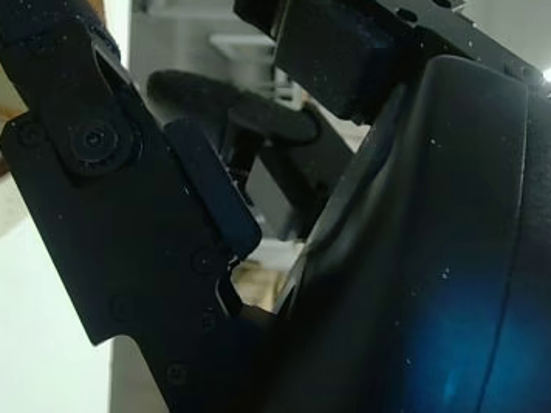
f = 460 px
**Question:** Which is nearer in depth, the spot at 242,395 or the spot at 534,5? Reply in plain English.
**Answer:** The nearer one is the spot at 242,395.

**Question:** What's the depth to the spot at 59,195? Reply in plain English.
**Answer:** Somewhere near 7.4 centimeters.

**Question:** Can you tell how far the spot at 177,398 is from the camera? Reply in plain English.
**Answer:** 7.1 centimeters.

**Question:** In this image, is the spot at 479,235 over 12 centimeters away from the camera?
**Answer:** No.

